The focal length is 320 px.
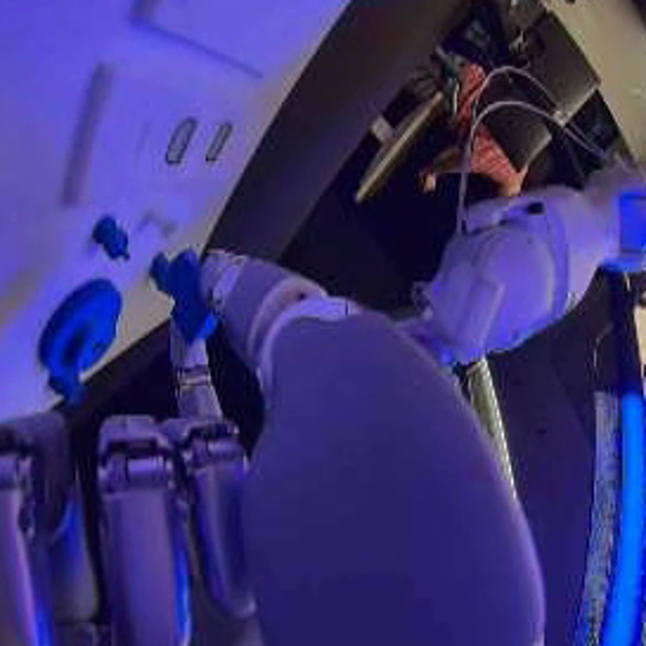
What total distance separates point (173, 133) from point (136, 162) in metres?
0.023

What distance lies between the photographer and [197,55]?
118mm

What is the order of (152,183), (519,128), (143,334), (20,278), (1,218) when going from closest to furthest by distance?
(1,218) < (20,278) < (152,183) < (143,334) < (519,128)

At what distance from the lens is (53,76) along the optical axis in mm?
65

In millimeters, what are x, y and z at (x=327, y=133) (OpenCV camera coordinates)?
(10, -191, 385)

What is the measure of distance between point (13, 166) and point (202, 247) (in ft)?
0.719

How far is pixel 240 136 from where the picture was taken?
20.6cm

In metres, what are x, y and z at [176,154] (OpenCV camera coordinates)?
(-0.074, -0.073, 0.150)

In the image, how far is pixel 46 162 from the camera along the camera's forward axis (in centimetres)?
8.3

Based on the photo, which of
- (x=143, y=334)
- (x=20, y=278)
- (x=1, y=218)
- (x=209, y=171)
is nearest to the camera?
(x=1, y=218)

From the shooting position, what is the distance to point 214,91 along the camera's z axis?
145 millimetres

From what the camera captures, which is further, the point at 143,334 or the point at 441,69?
the point at 441,69

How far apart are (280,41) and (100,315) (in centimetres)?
16.7

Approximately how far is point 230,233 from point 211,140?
168mm

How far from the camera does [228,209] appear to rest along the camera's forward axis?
0.287m

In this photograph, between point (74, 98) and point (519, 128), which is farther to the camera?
point (519, 128)

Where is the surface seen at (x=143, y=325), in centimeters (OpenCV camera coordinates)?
(-17.0, -0.2, 27.4)

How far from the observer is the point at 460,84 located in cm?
110.4

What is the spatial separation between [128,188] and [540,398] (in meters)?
2.627

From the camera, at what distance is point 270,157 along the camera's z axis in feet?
0.946

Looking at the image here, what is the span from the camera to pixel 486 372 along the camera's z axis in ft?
7.887

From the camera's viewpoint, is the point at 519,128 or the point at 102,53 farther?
the point at 519,128

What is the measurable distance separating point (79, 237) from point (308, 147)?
28.9cm
